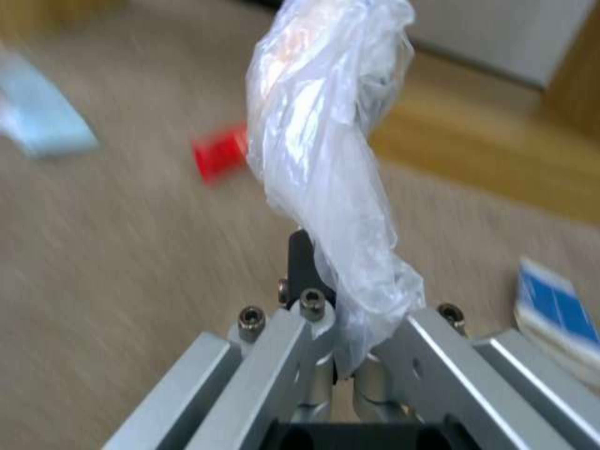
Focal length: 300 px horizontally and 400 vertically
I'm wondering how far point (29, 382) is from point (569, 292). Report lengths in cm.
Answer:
59.4 cm
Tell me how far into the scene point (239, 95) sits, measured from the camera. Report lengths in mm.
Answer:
559 mm
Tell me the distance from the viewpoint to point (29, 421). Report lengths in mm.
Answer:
215 mm
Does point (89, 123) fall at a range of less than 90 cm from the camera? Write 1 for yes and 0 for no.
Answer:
1
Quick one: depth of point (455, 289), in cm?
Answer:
39.2 cm
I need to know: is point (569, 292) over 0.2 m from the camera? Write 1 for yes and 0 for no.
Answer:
1
